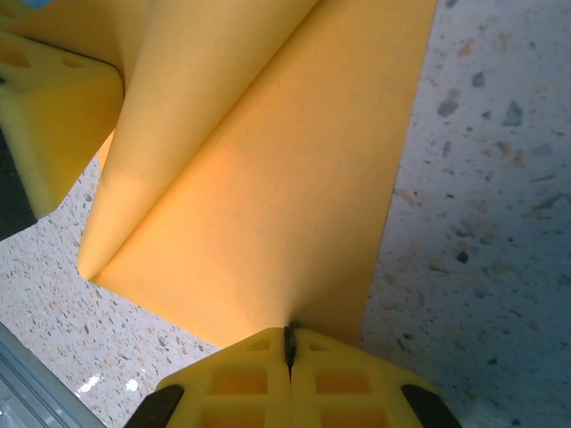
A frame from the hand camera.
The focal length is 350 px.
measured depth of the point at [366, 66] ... 6.3 cm.
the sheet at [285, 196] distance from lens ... 8.1 cm.
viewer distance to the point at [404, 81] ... 6.1 cm.
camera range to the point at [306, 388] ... 6.2 cm.
